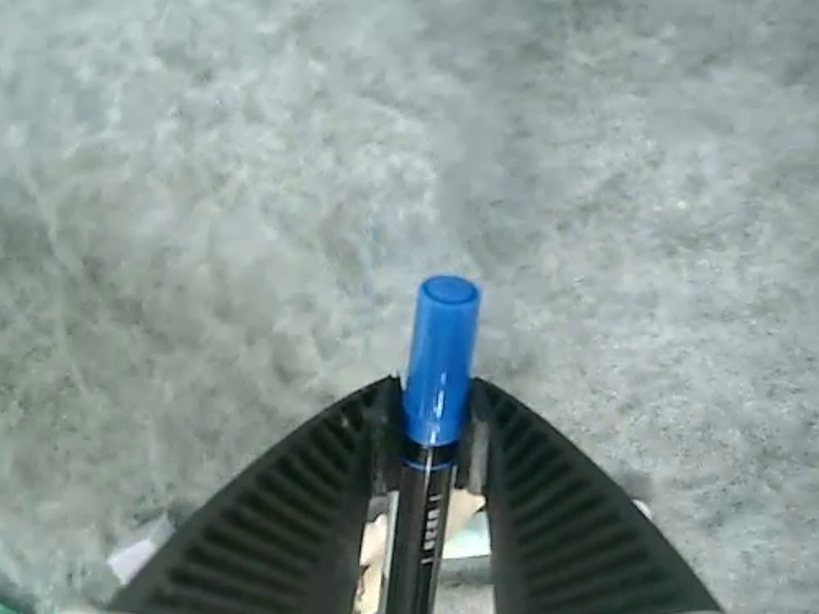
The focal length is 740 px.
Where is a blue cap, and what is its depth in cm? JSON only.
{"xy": [442, 337], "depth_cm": 11.9}
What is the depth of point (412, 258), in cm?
19.9
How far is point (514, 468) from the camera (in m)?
0.108
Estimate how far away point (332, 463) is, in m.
0.108
